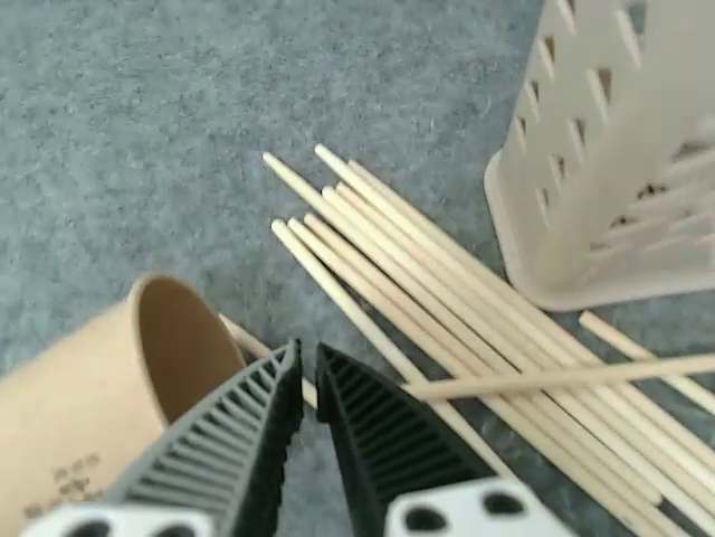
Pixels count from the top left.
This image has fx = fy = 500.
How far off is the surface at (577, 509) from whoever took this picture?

16.3 cm

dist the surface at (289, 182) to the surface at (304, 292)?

4.8 cm

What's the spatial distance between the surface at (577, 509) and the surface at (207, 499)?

13.4 cm

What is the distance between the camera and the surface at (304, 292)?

19.5 cm

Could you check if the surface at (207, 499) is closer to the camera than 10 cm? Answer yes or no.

yes

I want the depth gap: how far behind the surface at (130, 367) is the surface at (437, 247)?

7.5 cm

